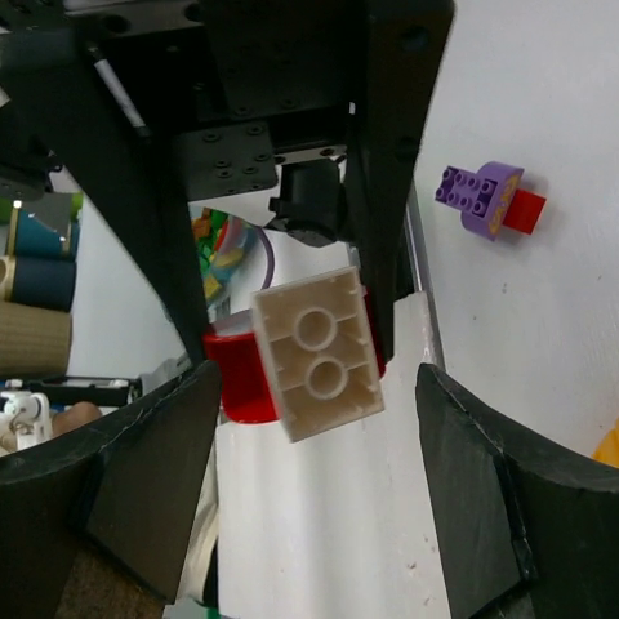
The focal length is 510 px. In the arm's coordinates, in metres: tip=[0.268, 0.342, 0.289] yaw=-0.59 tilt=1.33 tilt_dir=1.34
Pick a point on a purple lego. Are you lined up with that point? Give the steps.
Purple lego: pixel (481, 196)
Going straight down, the gripper lands at: (343, 372)
Offset right in the picture ≈ -0.106 m (measured in the arm's xy plane; from this camera angle, the point appears right of the landing spot)
Offset up in the picture ≈ 0.166 m
Picture right, in the arm's axes = (cos(yaw), sin(yaw)) = (cos(-0.59), sin(-0.59)) = (0.831, -0.556)
Picture up, in the arm's axes = (-sin(yaw), cos(yaw)) = (0.556, 0.831)
Move = offset right · picture right + offset up · picture up = -0.106 · (0.831, -0.556) + 0.166 · (0.556, 0.831) = (0.004, 0.197) m
Target = tip + move = (0.268, 0.342) + (0.004, 0.197) = (0.272, 0.539) m
Distance to move = √(0.004² + 0.197²) = 0.197 m
Lined up (within 0.02 m)? 0.197 ≥ 0.02, so no
